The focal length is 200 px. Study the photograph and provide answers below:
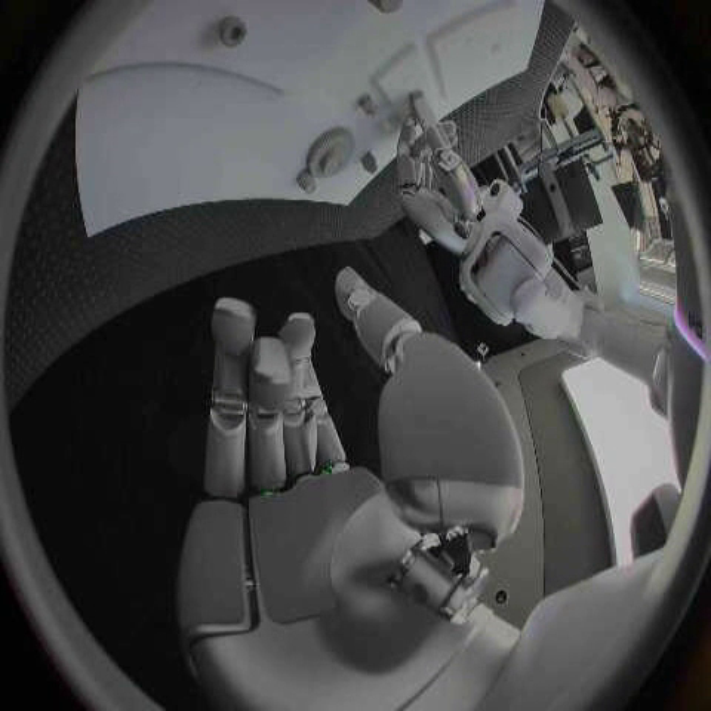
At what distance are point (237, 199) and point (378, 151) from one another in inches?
8.21

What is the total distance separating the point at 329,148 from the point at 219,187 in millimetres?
118

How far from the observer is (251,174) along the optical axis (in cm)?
15.5

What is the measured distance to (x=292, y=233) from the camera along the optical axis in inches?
13.41

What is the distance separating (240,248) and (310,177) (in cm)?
14.4

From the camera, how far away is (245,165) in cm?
14.0

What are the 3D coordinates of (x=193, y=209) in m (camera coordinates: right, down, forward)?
(-0.157, -0.117, 0.142)

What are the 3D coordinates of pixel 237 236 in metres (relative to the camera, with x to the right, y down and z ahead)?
(-0.158, -0.134, 0.236)

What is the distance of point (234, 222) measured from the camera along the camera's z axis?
20.8 centimetres

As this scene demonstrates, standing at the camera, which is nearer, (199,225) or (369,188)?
(199,225)

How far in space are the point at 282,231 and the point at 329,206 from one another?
0.097 metres

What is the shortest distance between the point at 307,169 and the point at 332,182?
0.239ft

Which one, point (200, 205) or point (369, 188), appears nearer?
point (200, 205)

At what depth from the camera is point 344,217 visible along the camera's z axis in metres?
0.410

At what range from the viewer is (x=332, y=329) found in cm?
83.6

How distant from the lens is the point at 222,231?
0.205m

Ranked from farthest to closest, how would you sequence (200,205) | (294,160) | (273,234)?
(273,234), (294,160), (200,205)

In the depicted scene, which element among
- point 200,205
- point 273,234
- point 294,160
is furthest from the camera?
point 273,234

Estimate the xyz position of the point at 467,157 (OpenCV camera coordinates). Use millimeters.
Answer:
(325, -437, 391)

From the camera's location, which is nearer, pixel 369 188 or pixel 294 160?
pixel 294 160

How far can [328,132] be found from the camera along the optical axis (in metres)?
0.161

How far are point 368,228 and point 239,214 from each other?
0.477 metres

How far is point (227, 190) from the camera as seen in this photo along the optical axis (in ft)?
0.499
